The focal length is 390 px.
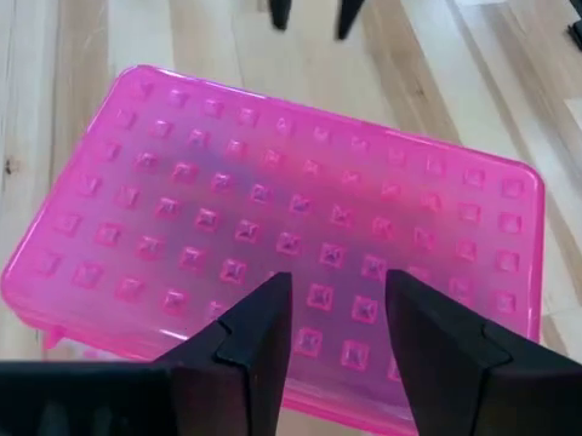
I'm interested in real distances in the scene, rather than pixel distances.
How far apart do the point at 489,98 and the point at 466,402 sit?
0.860 feet

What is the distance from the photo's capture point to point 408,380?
3.46 inches

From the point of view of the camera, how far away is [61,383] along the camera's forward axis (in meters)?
0.035

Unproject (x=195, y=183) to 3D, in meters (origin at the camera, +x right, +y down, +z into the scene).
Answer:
(-0.039, -0.014, 0.164)

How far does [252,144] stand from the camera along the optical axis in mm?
171

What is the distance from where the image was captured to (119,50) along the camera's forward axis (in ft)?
0.917

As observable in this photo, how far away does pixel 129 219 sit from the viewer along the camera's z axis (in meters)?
0.159

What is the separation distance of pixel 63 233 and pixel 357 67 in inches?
8.49

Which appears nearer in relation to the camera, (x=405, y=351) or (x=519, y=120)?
(x=405, y=351)

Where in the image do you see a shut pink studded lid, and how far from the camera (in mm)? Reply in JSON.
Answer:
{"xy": [280, 206], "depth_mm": 160}

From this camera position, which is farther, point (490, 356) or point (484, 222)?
point (484, 222)

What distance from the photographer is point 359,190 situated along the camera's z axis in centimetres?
16.3

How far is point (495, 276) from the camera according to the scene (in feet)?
0.488

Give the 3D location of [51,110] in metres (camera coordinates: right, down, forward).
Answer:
(-0.154, -0.069, 0.257)

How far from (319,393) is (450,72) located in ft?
0.800

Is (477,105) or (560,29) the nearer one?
(477,105)

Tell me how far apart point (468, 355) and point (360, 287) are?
0.287ft

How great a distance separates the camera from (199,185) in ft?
0.538
